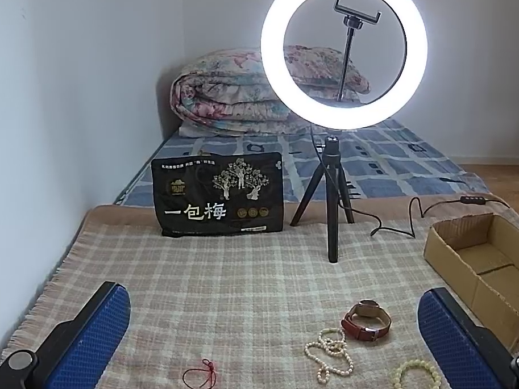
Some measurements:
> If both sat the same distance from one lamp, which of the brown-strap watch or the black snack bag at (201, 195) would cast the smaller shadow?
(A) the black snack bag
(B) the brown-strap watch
(B) the brown-strap watch
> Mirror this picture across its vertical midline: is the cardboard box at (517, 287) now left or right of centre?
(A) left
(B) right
(A) left
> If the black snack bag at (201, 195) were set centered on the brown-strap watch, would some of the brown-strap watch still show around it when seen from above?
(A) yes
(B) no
(B) no
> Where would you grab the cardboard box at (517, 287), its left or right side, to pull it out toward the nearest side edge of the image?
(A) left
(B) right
(B) right
